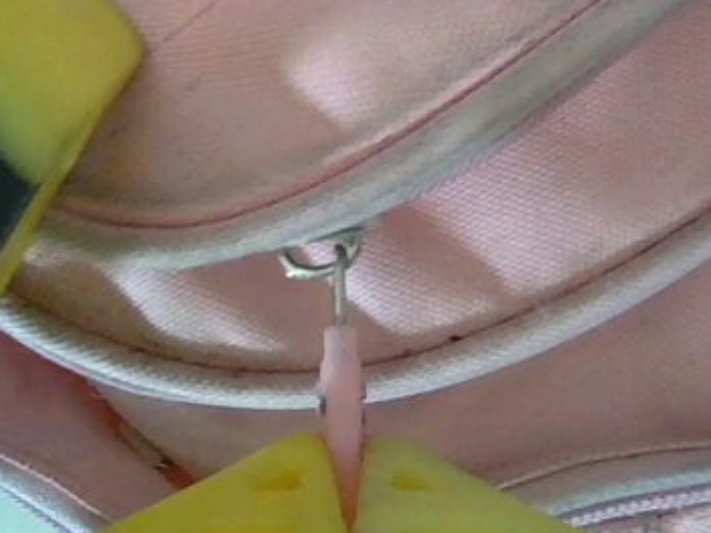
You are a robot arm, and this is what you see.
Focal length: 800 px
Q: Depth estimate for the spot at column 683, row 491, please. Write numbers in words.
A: twelve centimetres
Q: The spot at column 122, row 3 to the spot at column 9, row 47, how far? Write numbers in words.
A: two centimetres
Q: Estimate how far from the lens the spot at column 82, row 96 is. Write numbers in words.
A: eight centimetres
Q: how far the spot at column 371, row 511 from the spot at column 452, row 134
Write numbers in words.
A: four centimetres
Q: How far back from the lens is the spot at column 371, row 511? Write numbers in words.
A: eight centimetres
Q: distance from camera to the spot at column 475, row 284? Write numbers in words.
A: eleven centimetres
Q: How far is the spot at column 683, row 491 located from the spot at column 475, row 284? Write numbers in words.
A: four centimetres
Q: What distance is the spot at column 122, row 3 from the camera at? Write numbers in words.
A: nine centimetres
